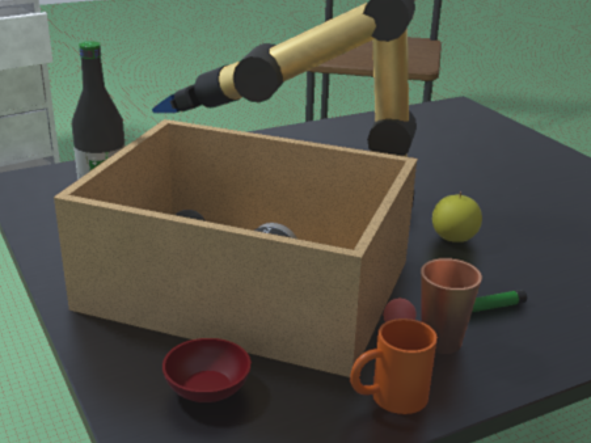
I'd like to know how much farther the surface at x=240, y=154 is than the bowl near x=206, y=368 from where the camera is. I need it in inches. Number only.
10

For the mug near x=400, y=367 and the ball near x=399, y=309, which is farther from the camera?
ball

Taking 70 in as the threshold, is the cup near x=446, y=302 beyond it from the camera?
nope

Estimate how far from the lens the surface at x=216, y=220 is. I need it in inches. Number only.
51

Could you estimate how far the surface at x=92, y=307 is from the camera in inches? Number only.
42

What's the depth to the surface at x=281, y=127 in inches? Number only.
68

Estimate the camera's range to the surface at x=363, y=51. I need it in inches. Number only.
108

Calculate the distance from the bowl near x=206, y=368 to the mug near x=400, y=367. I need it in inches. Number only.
10

